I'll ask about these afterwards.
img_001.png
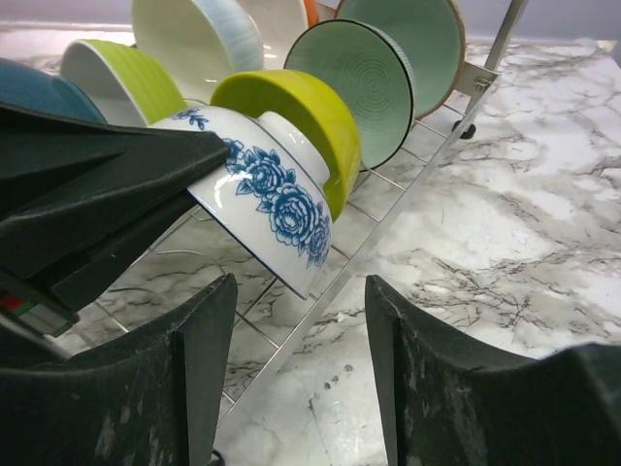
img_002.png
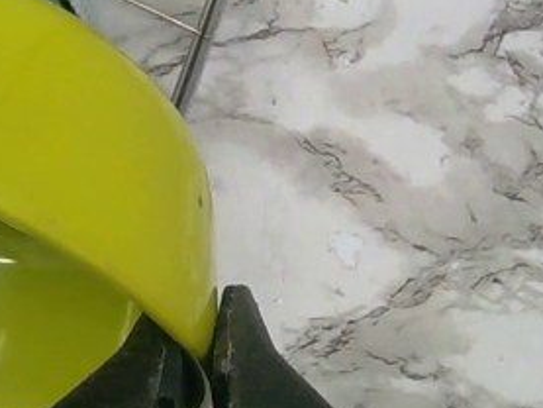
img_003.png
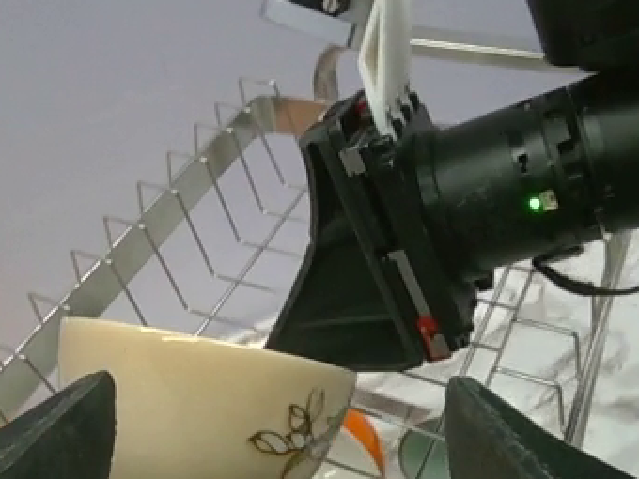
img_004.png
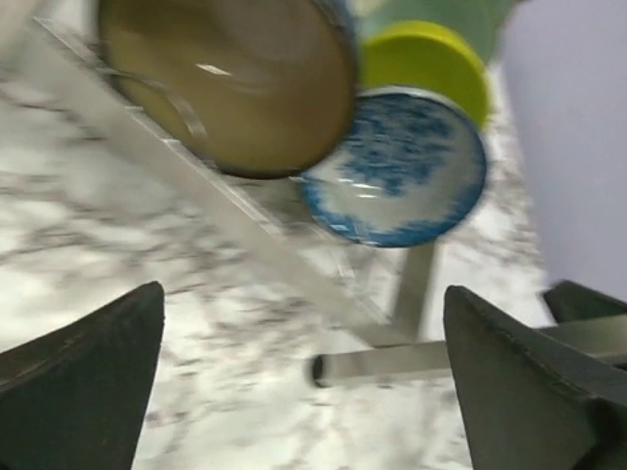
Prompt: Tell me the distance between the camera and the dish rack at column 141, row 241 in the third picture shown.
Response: 408 millimeters

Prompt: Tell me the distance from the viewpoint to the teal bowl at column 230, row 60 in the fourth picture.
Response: 251 millimeters

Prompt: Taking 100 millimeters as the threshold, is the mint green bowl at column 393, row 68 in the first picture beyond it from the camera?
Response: yes

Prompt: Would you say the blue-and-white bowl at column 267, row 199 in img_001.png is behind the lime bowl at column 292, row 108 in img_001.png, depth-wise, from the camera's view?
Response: no

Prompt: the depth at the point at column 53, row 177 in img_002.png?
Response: 94 millimeters

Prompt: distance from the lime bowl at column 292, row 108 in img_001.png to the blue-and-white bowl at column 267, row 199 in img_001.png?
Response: 82 millimeters

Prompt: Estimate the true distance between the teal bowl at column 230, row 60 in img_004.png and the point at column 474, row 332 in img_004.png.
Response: 186 millimeters

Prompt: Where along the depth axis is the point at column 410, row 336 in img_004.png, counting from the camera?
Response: 335 millimeters

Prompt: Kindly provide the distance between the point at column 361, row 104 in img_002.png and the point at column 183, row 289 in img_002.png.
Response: 227 millimeters

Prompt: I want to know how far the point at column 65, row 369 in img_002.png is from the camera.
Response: 166 millimeters

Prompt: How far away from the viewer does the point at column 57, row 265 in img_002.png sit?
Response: 169 millimeters

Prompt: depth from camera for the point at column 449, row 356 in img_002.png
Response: 302 millimeters

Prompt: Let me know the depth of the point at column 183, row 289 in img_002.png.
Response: 110 millimeters

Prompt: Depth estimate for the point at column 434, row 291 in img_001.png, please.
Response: 297 millimeters

